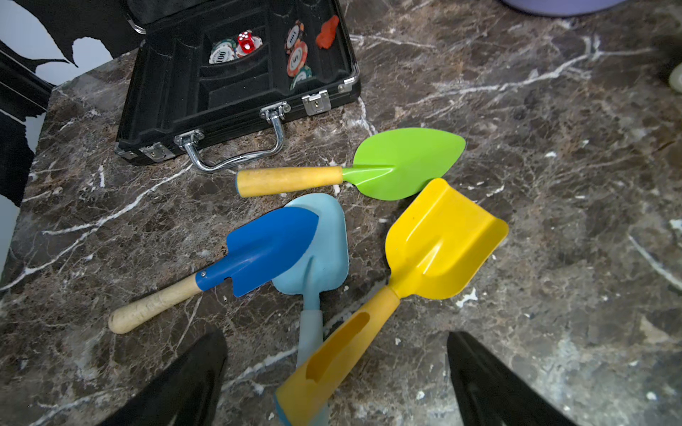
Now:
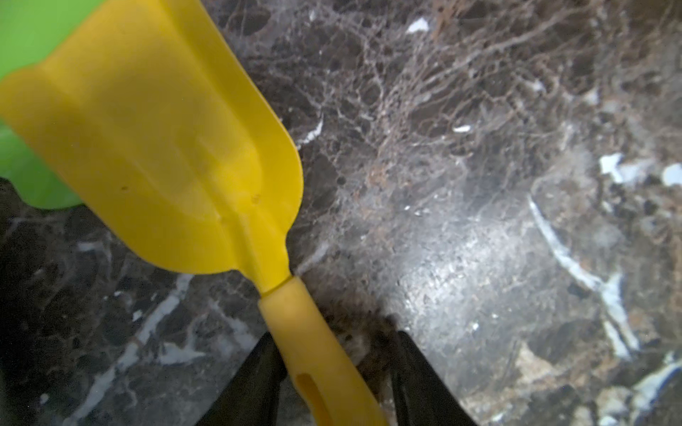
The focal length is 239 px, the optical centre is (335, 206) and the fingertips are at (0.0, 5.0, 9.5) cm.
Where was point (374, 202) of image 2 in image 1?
[533, 223]
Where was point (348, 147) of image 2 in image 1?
[517, 197]
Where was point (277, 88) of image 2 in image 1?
[481, 170]
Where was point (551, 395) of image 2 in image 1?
[673, 356]
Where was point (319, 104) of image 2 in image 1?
[502, 178]
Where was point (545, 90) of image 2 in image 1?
[626, 185]
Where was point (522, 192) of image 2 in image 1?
[622, 230]
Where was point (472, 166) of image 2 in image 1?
[588, 214]
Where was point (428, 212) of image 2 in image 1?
[565, 231]
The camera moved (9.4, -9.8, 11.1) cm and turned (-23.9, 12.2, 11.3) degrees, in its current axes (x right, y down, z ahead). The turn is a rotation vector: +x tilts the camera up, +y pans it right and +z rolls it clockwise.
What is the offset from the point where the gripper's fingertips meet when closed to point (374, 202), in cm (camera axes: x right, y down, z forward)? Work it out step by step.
Match in image 1: (533, 223)
Lens distortion: small
Without the rotation = (533, 223) rotated by (23.9, -12.2, -11.3) degrees = (462, 91)
Shift in y = 91 - 202 = -111 px
Pixels from centre = 91 - 206 = -115 px
Depth = (focal length * move down - pixels from centre * move ahead) / shift = (239 * (-9.8) - (-115) * 11.1) / (-111) = (-2342.2 - (-1276.5)) / (-111) = -1065.7 / (-111) = 9.6 cm
Right of the camera = (x - centre x) * depth / focal length = (374 - 335) * 9.6 / 239 = 1.6 cm
Down from the camera = (y - centre y) * depth / focal length = (202 - 206) * 9.6 / 239 = -0.2 cm
From the fingertips = (right, down, depth) - fingertips = (1.6, -0.2, 9.6) - (0.0, 5.0, 9.5) = (1.6, -5.2, 0.1) cm
Is that point where the fingertips would close? no
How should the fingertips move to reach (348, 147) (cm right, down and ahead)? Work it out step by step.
Match in image 1: (517, 197)
Lens distortion: small
Without the rotation = (517, 197) rotated by (23.9, -12.2, -11.3) degrees = (450, 65)
Shift in x = 450 - 348 = 102 px
Pixels from centre = 450 - 335 = 115 px
Depth = (focal length * move right - pixels from centre * move ahead) / shift = (239 * 9.4 - 115 * 11.1) / 102 = (2246.6 - 1276.5) / 102 = 970.1 / 102 = 9.5 cm
Right of the camera = (x - centre x) * depth / focal length = (348 - 335) * 9.5 / 239 = 0.5 cm
Down from the camera = (y - centre y) * depth / focal length = (147 - 206) * 9.5 / 239 = -2.3 cm
From the fingertips = (right, down, depth) - fingertips = (0.5, -2.3, 9.5) - (0.0, 5.0, 9.5) = (0.5, -7.3, 0.0) cm
Is that point where the fingertips would close? no
